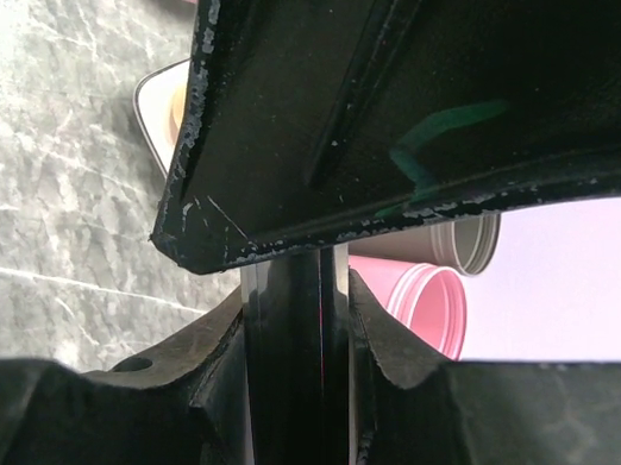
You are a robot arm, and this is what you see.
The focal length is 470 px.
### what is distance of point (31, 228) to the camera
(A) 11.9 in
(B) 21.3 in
A

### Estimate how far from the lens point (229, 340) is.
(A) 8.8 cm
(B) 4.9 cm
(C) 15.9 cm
A

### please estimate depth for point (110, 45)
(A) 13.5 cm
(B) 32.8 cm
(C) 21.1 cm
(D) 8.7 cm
B

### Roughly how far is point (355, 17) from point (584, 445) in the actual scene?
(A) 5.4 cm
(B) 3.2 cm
A

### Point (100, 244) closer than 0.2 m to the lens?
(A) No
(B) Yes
A

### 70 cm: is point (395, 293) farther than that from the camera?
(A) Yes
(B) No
B

